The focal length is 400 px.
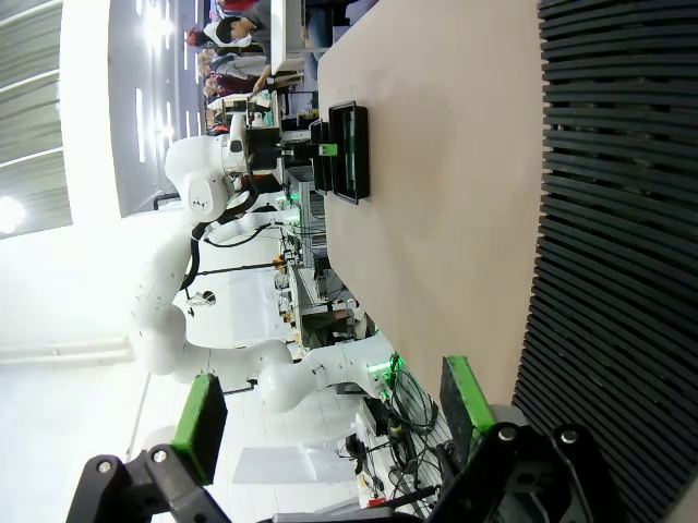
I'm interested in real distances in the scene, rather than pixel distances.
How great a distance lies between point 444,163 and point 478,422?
14.91 inches

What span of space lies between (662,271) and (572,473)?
15.3 centimetres

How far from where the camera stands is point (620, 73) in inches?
6.63

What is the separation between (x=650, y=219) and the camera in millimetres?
172

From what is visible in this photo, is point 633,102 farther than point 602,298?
No

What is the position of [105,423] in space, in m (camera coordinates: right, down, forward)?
(-2.263, 1.420, 2.976)

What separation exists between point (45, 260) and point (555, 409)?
4707mm

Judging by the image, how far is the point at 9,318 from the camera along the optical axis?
3381 millimetres

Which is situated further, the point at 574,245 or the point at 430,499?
the point at 430,499

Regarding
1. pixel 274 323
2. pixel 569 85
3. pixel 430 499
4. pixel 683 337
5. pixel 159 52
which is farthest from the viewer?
pixel 159 52

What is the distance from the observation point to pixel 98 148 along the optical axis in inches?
131.28

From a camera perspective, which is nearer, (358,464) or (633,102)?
(633,102)

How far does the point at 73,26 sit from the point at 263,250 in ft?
10.648

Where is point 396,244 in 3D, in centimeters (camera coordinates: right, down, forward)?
(7.3, -4.0, 62.2)

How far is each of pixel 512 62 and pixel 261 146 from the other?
21.84 inches

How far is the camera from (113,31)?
3136 mm

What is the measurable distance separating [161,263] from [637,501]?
3.087ft

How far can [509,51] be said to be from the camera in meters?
0.286

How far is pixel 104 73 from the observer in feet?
10.242

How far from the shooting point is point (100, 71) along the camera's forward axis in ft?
10.175

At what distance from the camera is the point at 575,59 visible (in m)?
0.203

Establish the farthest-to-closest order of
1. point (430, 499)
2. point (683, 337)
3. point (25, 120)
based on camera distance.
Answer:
point (25, 120), point (430, 499), point (683, 337)

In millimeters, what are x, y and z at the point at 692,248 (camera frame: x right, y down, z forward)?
(174, -11, 147)
